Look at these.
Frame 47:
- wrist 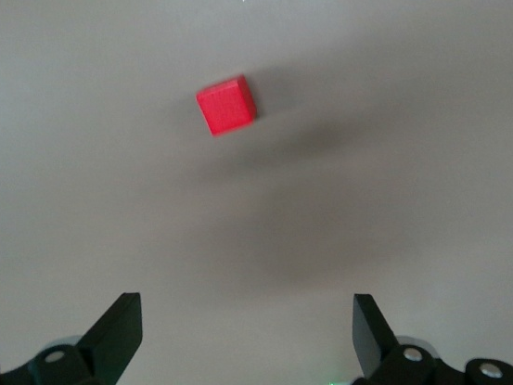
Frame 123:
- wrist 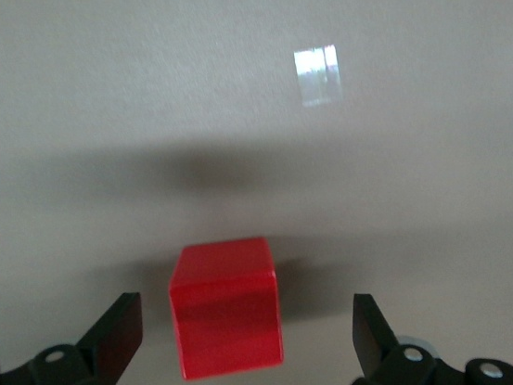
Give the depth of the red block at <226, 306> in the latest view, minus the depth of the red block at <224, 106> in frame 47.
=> -21.7cm.
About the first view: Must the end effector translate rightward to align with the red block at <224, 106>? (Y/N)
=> N.
